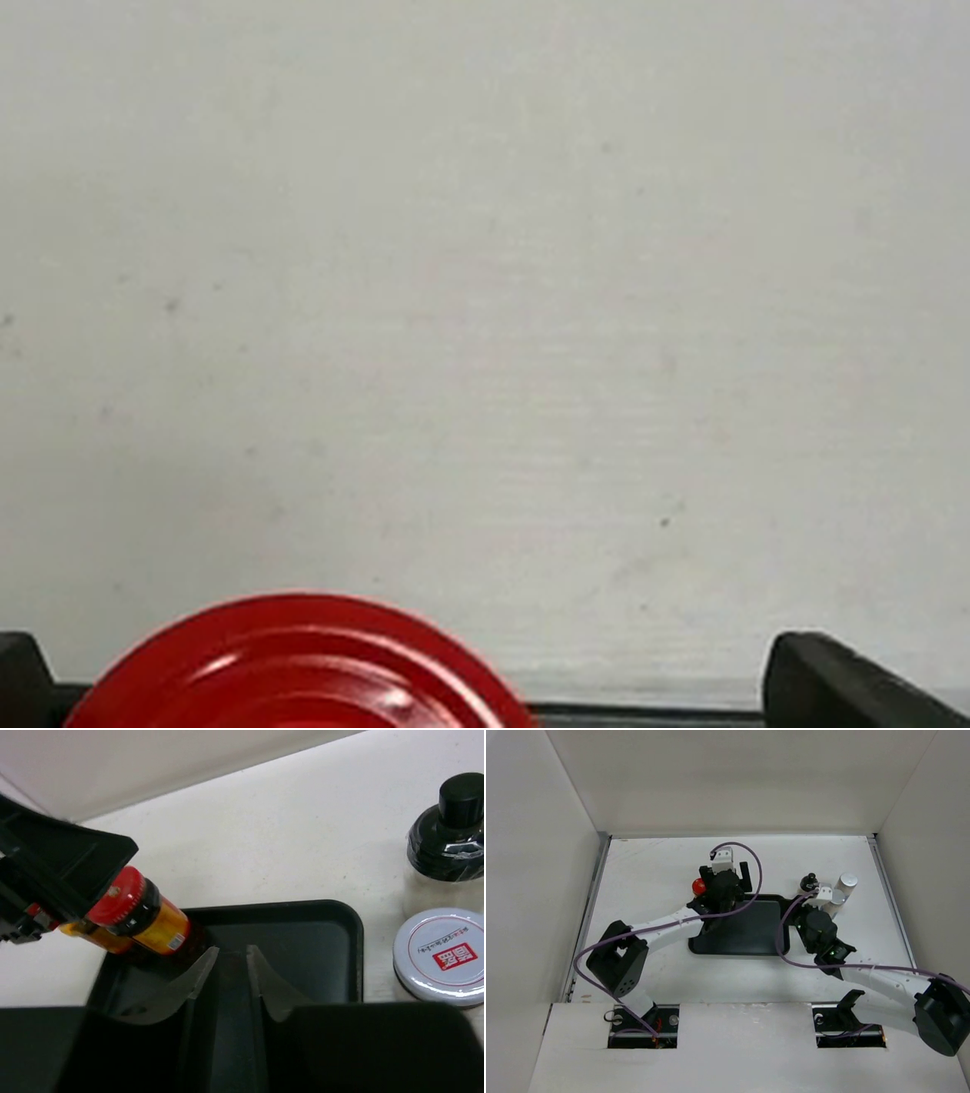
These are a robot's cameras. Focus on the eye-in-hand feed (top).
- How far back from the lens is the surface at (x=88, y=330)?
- about 320 mm
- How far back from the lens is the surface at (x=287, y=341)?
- about 329 mm
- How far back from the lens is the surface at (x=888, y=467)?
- about 344 mm
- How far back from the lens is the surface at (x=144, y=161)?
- about 345 mm
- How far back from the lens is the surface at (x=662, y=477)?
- about 331 mm
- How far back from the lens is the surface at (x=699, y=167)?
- about 377 mm
